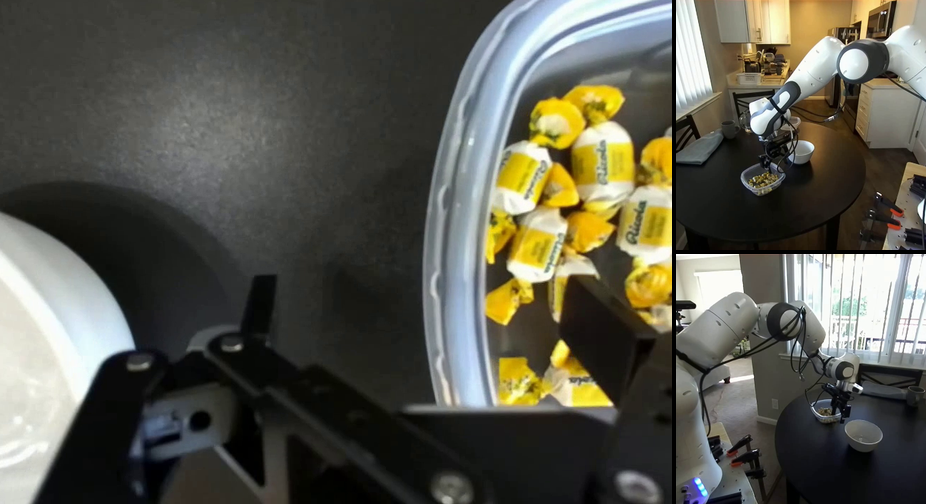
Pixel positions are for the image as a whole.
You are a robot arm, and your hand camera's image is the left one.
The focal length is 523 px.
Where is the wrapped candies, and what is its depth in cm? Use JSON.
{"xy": [605, 161], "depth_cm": 18.6}
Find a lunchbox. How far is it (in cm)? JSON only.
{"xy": [454, 225], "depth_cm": 16.5}
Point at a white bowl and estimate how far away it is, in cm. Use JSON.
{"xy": [72, 288], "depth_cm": 15.2}
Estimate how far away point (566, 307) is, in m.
0.158
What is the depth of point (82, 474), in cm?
7.9
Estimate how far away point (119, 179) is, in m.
0.209
